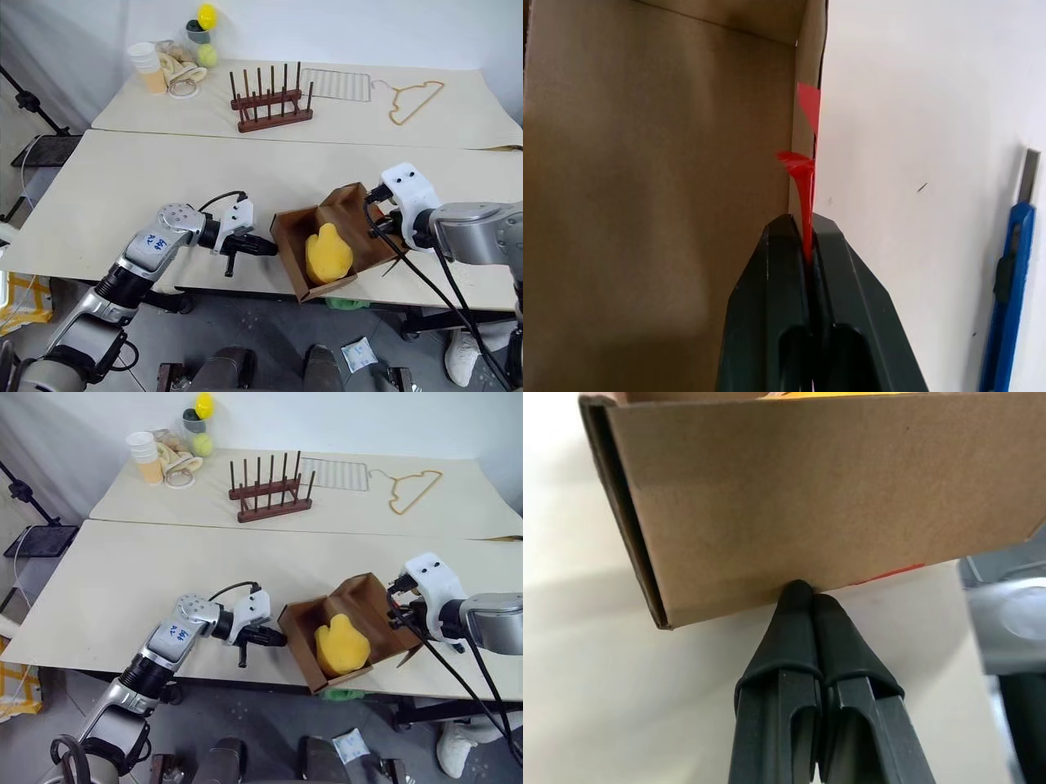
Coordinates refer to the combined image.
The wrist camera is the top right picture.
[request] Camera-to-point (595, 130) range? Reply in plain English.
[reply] The camera sees point (595, 130) at a depth of 4.8 in.
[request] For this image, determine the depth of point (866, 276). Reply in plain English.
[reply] Along the camera's viewing axis, point (866, 276) is 2.6 in out.
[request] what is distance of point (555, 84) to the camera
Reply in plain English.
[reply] From the lens, point (555, 84) is about 4.7 in away.
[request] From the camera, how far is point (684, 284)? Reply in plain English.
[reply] From the lens, point (684, 284) is about 4.8 in away.
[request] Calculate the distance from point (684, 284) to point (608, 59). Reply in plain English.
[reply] Point (608, 59) lies at a distance from point (684, 284) of about 3.6 in.
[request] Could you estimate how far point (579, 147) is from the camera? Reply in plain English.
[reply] In this image, the depth of point (579, 147) is roughly 4.7 in.
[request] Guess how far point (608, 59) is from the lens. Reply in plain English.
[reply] Point (608, 59) is at a depth of 4.9 in.
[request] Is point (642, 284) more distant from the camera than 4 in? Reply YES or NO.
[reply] YES
